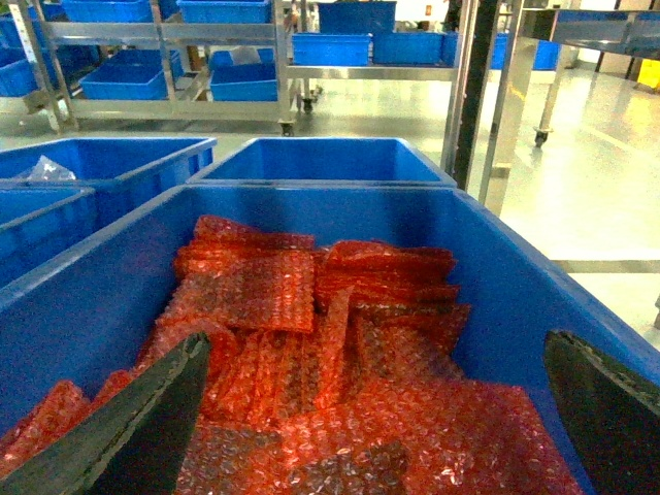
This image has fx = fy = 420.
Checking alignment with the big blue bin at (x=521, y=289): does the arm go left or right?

right

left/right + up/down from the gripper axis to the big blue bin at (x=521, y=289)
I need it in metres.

0.124 m right / 0.102 m down

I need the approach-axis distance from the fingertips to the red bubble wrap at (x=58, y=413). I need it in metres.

roughly 0.082 m

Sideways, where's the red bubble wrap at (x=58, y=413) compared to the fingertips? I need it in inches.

6.7 in left

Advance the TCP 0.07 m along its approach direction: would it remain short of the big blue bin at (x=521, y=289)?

yes

